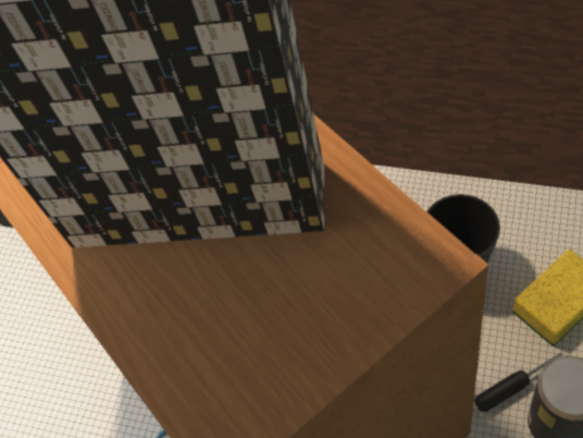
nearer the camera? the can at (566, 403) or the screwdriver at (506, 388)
can
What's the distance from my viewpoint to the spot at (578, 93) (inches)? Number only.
85.9
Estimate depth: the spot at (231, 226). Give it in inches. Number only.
23.7
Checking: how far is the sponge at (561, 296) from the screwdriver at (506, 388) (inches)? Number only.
5.0
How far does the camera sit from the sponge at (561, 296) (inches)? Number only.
36.9
